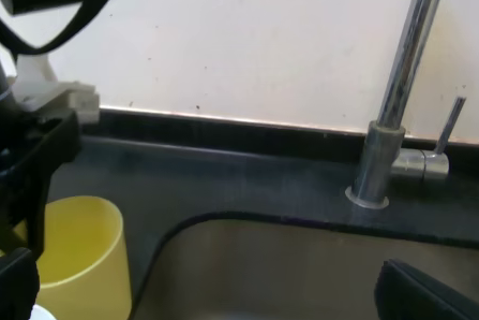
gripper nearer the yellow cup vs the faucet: The yellow cup.
